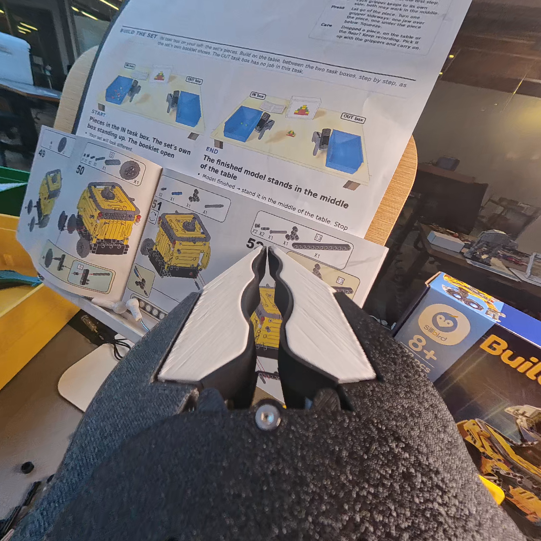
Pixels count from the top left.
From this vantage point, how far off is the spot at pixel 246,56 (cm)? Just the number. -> 17.6
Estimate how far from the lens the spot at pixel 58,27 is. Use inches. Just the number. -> 160.4
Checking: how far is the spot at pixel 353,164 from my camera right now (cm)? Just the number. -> 15.0
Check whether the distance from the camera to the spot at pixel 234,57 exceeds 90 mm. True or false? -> True.
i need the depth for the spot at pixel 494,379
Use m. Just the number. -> 0.222
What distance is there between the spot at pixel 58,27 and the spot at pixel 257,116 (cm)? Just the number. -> 689.9
